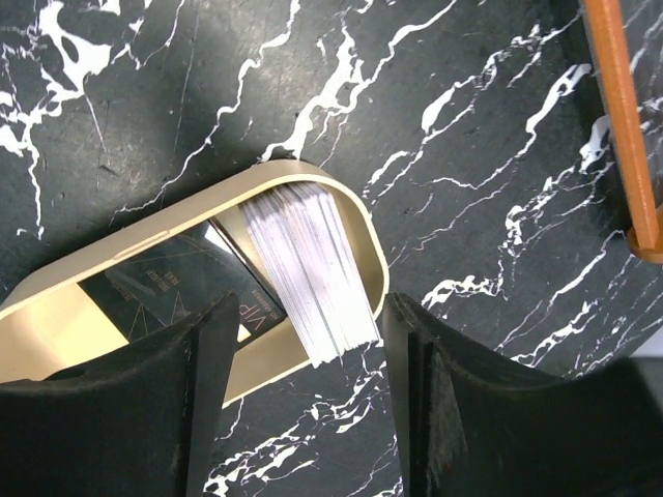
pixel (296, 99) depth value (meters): 0.204
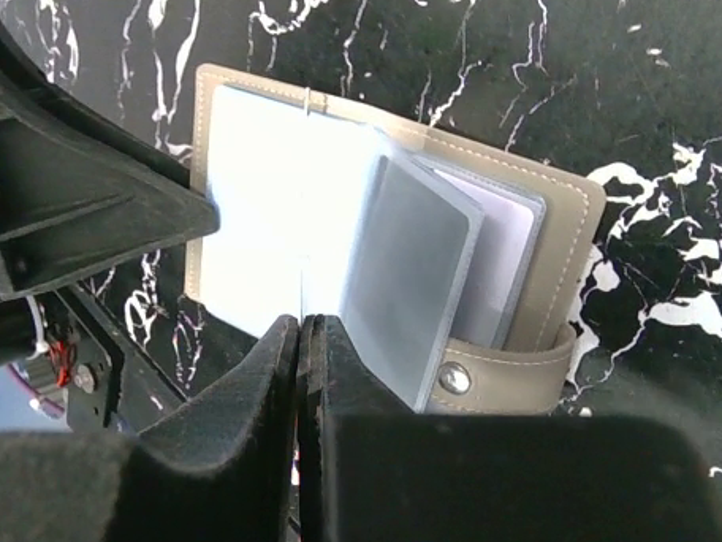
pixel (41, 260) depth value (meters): 0.226
